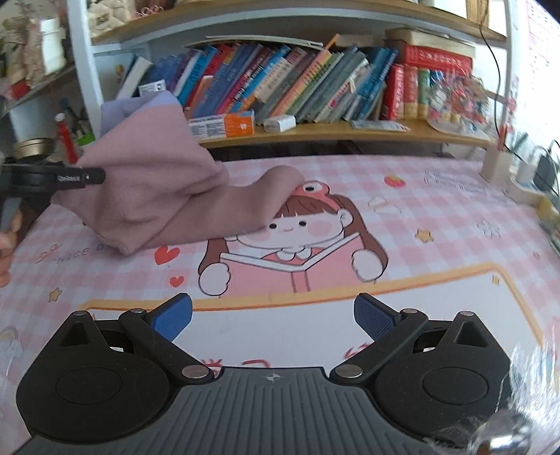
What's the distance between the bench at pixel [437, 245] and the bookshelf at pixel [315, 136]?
325 millimetres
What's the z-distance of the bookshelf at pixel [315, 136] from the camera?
495 millimetres
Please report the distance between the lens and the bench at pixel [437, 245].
275 millimetres
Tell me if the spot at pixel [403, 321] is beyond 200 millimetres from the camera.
no
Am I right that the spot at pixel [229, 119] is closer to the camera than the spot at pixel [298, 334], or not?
no
